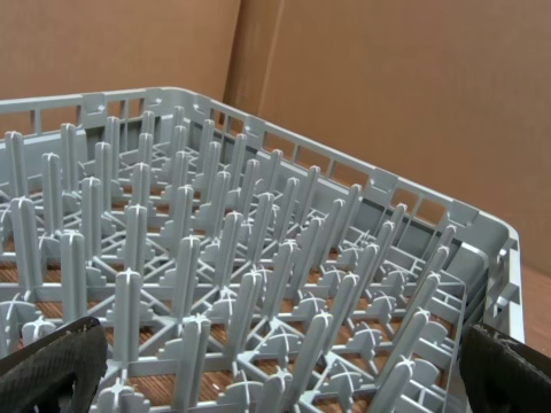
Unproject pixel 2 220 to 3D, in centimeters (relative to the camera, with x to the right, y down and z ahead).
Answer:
(-23.6, 1.2, 32.7)

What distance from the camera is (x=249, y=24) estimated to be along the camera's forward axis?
727 mm

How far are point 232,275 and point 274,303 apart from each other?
0.064 m

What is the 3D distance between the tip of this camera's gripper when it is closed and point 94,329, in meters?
0.046

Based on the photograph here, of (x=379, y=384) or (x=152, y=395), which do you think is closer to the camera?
(x=152, y=395)

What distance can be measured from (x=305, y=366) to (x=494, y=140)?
1.510 feet

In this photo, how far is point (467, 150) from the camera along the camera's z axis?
1.815 ft

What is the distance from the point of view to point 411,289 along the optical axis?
39.3 centimetres

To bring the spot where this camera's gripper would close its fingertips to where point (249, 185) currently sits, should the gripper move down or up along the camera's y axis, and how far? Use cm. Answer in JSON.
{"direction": "up", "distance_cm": 5.8}

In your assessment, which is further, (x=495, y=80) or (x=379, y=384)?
(x=495, y=80)

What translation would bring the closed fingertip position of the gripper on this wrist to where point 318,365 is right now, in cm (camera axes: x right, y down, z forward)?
(3.2, 9.0, 19.3)

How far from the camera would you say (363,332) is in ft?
0.995

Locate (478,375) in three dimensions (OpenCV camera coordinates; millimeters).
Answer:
(48, 40, 87)

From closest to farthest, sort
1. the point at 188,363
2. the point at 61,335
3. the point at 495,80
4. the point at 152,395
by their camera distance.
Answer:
the point at 61,335 < the point at 188,363 < the point at 152,395 < the point at 495,80

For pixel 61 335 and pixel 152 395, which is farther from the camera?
pixel 152 395

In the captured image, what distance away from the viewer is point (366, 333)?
0.994ft

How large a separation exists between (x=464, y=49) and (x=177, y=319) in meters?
0.518

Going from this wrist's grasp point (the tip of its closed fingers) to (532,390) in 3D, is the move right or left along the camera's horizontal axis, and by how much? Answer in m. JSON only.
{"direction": "right", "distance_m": 0.047}

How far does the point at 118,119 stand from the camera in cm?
48.5

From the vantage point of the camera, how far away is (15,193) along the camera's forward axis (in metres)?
0.396

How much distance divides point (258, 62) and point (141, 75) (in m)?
0.230

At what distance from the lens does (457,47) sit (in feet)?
1.720

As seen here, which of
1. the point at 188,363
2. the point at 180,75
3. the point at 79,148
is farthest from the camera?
the point at 180,75

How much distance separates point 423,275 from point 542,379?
1.135 ft

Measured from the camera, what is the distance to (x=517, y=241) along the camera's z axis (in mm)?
360

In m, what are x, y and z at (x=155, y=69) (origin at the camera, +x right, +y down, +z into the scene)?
(-0.206, -0.236, 0.646)

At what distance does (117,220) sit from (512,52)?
1.767ft
